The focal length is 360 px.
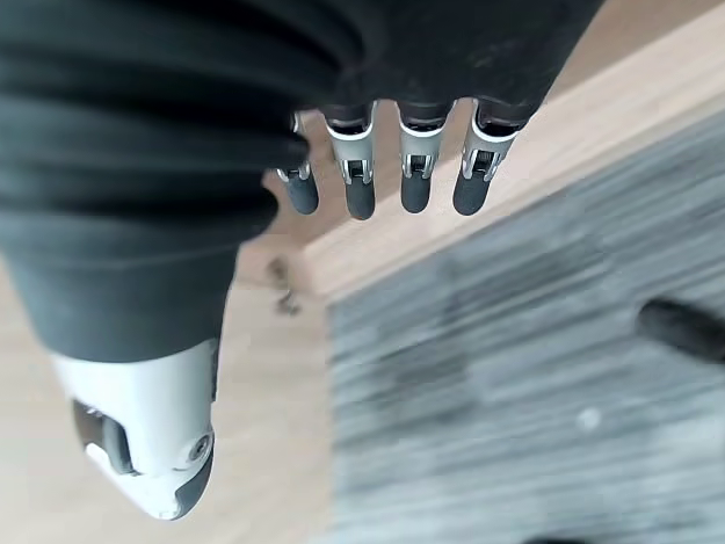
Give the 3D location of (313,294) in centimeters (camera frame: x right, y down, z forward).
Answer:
(-9.4, 4.3, 69.8)

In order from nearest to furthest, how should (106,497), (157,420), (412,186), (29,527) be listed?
(157,420)
(412,186)
(29,527)
(106,497)

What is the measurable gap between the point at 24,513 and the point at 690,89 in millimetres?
839

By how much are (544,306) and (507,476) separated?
0.262 meters

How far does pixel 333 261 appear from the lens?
690 mm

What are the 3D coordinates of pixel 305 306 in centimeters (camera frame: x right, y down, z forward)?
(-10.8, 6.6, 68.0)

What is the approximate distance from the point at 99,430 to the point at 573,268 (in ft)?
2.022

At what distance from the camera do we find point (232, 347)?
50.6 cm

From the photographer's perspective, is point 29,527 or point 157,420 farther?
point 29,527

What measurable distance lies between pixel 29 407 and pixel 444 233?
559mm

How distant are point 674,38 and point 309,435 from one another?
0.782 m

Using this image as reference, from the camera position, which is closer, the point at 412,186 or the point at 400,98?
the point at 400,98

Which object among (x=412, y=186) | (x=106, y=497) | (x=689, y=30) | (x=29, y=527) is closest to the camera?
(x=412, y=186)

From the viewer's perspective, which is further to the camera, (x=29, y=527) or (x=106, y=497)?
(x=106, y=497)

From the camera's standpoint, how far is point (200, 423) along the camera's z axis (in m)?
0.074

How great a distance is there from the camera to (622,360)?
0.513m

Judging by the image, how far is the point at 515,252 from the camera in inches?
23.70

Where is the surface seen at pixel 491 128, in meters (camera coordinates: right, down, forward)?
(0.043, -0.048, 0.128)

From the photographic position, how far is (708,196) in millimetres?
504

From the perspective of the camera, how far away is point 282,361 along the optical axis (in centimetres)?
59.5

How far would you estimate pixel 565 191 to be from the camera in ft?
1.924

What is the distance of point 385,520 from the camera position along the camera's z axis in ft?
2.033

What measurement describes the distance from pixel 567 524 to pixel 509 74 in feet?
2.085
